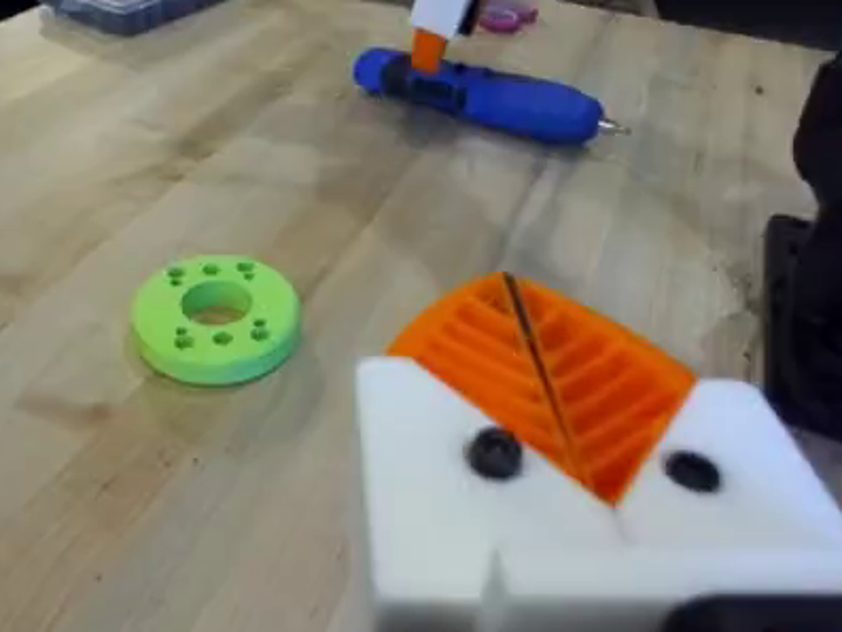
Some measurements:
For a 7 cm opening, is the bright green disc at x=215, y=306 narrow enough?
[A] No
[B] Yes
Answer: A
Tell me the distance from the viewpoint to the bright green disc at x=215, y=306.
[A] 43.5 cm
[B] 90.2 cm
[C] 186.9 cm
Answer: A
